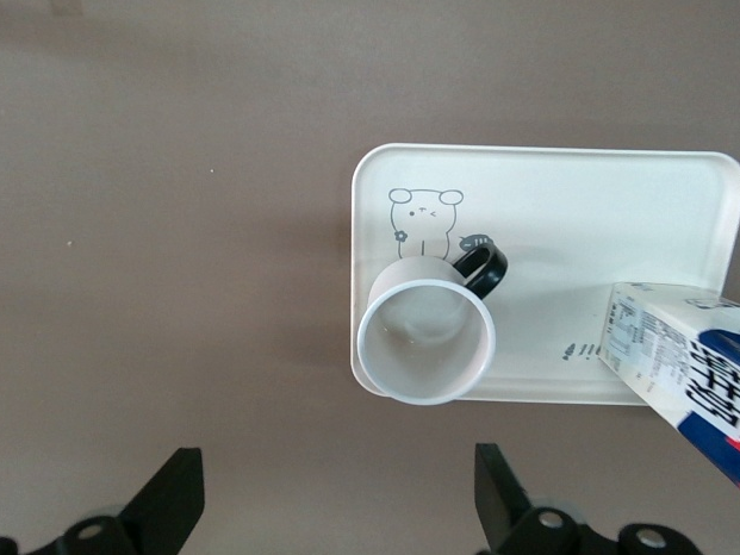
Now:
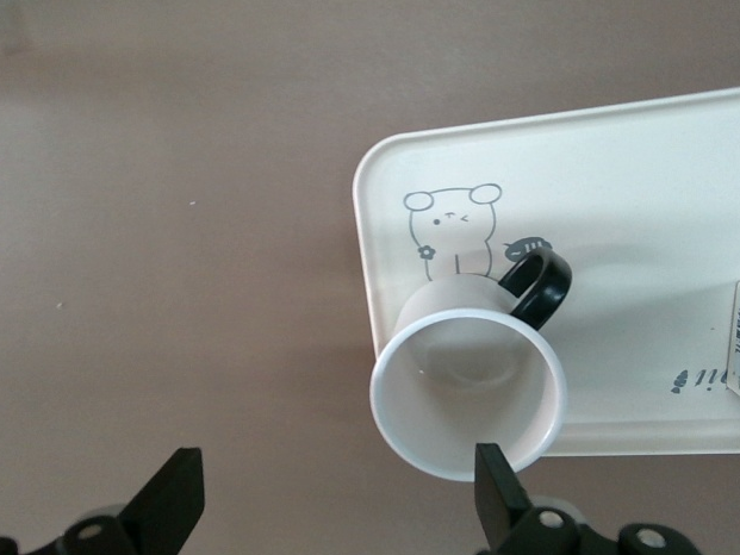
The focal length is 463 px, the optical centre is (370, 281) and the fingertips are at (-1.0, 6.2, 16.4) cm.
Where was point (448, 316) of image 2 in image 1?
[421, 283]
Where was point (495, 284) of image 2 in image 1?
[450, 265]
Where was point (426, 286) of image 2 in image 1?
[398, 261]
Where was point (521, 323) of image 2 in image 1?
[472, 294]
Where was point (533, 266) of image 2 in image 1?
[480, 255]
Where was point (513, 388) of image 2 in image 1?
[455, 344]
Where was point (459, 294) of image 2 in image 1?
[426, 269]
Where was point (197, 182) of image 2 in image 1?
[218, 154]
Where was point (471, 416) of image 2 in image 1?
[421, 362]
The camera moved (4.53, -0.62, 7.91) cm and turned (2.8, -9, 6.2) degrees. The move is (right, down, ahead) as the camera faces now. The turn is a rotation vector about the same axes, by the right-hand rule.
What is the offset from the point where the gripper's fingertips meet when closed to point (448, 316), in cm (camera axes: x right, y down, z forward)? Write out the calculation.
In image 1: (421, 283)
Lens distortion: small
Corrected for the turn = (421, 283) rotated by (-2.8, 9, -6.2) degrees = (498, 296)
Parallax in x = 498 − 448 = 50 px
Pixels from centre = 498 − 370 = 128 px
Depth = (focal length × move right − pixels from centre × move ahead) ÷ parallax = (463 × 4.53 − 128 × 7.91) ÷ 50 = (2097.39 − 1012.48) ÷ 50 = 1084.91 ÷ 50 = 21.7 cm
Right of the camera = (x − centre x) × depth ÷ focal length = (448 − 370) × 21.7 ÷ 463 = 3.7 cm
Down from the camera = (y − centre y) × depth ÷ focal length = (316 − 281) × 21.7 ÷ 463 = 1.6 cm
Offset = (right, down, depth) − fingertips = (3.7, 1.6, 21.7) − (-1.0, 6.2, 16.4) = (4.7, -4.6, 5.3) cm
Is that point where the fingertips would close? no
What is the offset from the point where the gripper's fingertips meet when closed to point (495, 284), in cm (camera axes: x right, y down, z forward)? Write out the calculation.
In image 1: (450, 265)
Lens distortion: small
Corrected for the turn = (450, 265) rotated by (-2.8, 9, -6.2) degrees = (526, 275)
Parallax in x = 526 − 495 = 31 px
Pixels from centre = 526 − 370 = 156 px
Depth = (focal length × move right − pixels from centre × move ahead) ÷ parallax = (463 × 4.53 − 156 × 7.91) ÷ 31 = (2097.39 − 1233.96) ÷ 31 = 863.43 ÷ 31 = 27.9 cm
Right of the camera = (x − centre x) × depth ÷ focal length = (495 − 370) × 27.9 ÷ 463 = 7.5 cm
Down from the camera = (y − centre y) × depth ÷ focal length = (284 − 281) × 27.9 ÷ 463 = 0.2 cm
Offset = (right, down, depth) − fingertips = (7.5, 0.2, 27.9) − (-1.0, 6.2, 16.4) = (8.5, -6.0, 11.5) cm
Is that point where the fingertips would close? no
